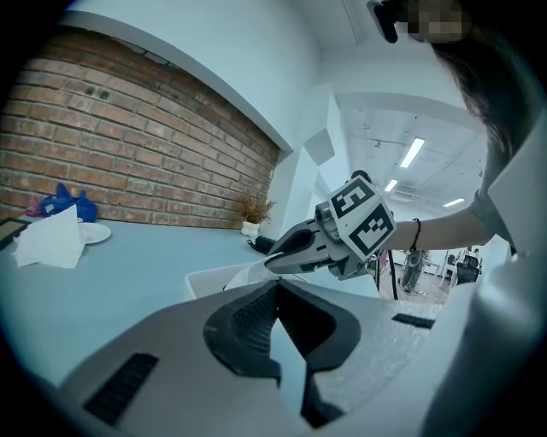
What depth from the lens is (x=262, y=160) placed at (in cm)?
87.6

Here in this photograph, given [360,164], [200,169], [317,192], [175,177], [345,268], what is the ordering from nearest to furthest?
1. [345,268]
2. [175,177]
3. [200,169]
4. [317,192]
5. [360,164]

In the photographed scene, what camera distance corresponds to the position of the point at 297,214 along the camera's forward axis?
3.500 feet

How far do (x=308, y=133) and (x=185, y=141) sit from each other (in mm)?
815

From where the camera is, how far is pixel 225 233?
0.663 m

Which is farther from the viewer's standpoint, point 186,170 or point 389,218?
point 186,170

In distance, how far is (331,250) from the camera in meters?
0.157

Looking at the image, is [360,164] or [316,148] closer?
[316,148]

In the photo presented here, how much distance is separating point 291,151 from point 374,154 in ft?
10.589

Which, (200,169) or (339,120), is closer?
(200,169)

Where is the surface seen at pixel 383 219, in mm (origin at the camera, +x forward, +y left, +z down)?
(121, -123, 2)

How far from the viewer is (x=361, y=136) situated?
90.71 inches

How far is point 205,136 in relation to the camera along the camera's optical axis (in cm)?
52.4

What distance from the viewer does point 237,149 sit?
69.1 cm

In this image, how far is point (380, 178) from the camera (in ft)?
11.871

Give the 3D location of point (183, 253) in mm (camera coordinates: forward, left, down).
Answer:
(324, 266, 106)

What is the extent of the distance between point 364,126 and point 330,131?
2135mm

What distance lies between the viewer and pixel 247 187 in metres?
0.831

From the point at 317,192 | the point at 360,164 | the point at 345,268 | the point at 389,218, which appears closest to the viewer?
the point at 389,218

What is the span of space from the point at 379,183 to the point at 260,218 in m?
5.221

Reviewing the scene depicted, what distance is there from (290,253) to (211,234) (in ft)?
1.665

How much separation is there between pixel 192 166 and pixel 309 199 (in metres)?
0.991

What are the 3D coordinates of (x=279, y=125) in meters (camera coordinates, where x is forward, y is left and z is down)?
(0.725, -0.029, -0.590)
